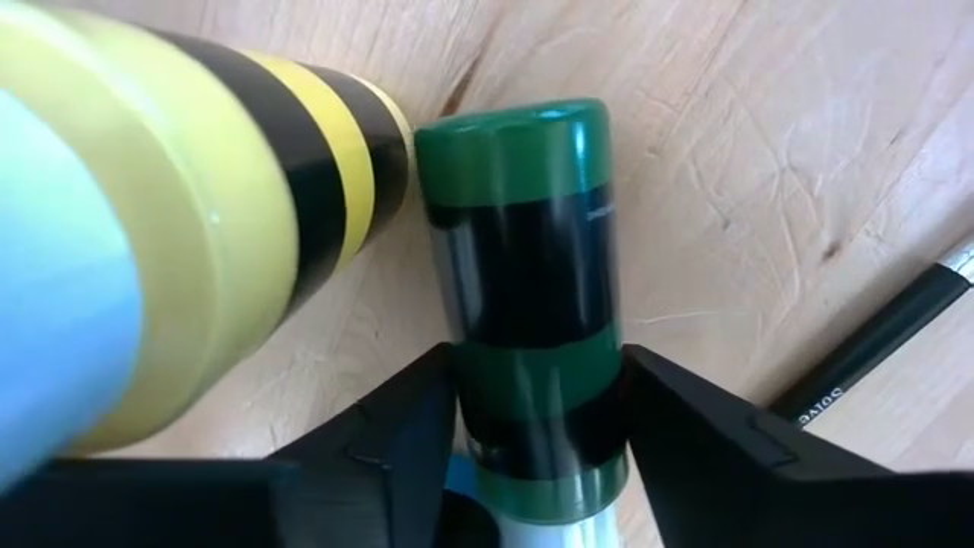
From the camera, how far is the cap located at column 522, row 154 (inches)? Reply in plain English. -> Around 3 in.
